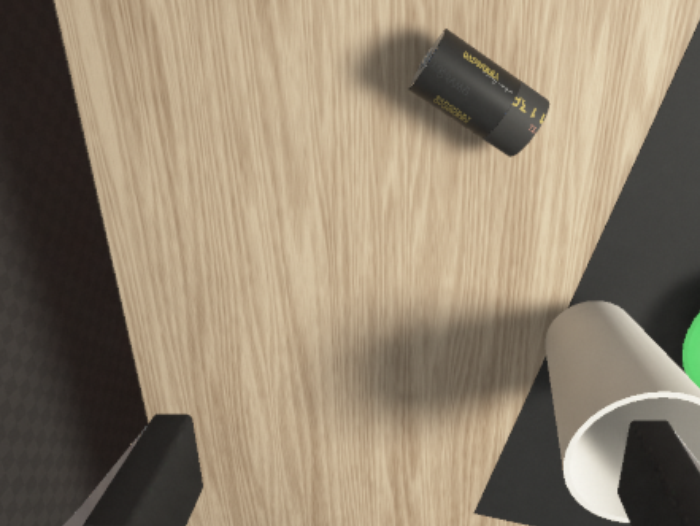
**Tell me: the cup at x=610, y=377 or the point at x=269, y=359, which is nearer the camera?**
The cup at x=610, y=377

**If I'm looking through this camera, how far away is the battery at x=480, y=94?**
27 cm

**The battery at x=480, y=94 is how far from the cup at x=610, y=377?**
14 cm

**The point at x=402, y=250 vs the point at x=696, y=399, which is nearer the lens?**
The point at x=696, y=399

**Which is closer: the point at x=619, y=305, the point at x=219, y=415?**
The point at x=619, y=305

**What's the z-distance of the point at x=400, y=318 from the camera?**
36 cm

